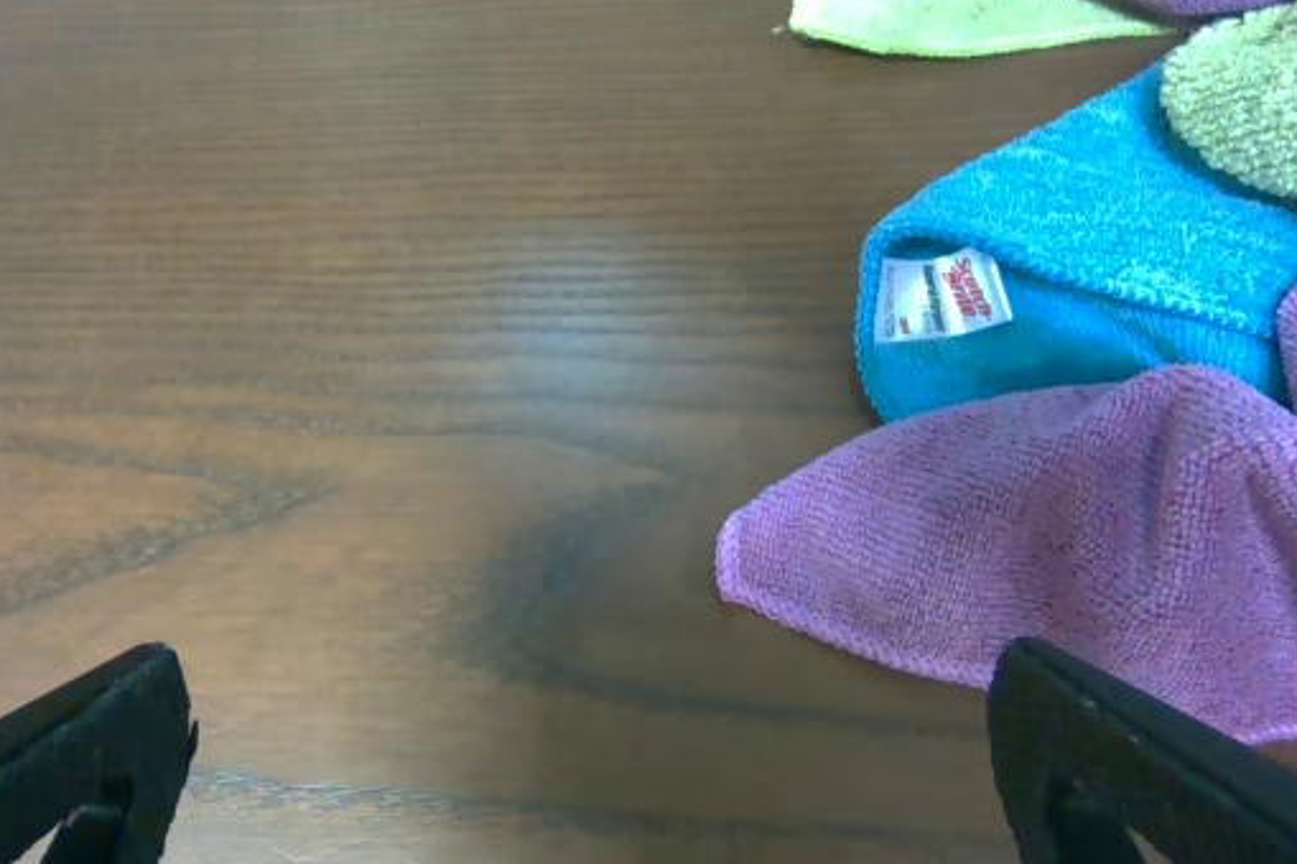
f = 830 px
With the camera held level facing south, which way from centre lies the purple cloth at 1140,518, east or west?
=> west
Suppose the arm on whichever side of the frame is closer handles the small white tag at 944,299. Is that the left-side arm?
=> no
